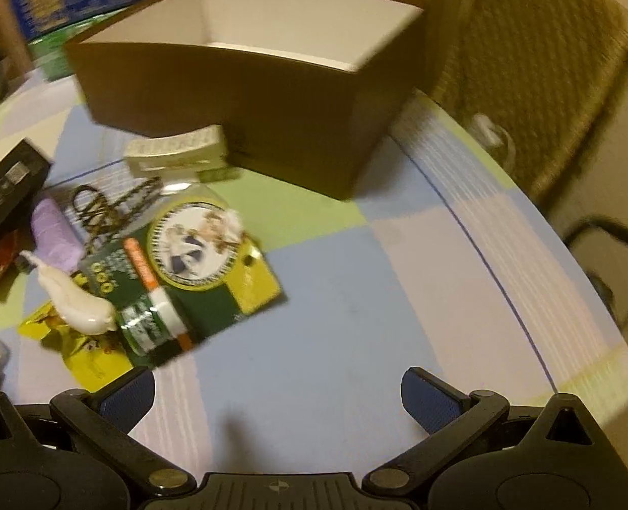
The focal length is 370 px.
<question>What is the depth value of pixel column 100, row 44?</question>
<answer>28.1 cm</answer>
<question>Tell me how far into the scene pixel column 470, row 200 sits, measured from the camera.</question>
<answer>31.4 cm</answer>
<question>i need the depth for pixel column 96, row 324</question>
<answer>19.0 cm</answer>
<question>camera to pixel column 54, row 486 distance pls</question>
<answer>4.2 cm</answer>
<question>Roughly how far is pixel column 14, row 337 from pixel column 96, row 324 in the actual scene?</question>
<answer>12.1 cm</answer>
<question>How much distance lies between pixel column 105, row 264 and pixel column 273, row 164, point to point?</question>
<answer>16.1 cm</answer>
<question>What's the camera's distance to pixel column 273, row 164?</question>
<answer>31.4 cm</answer>
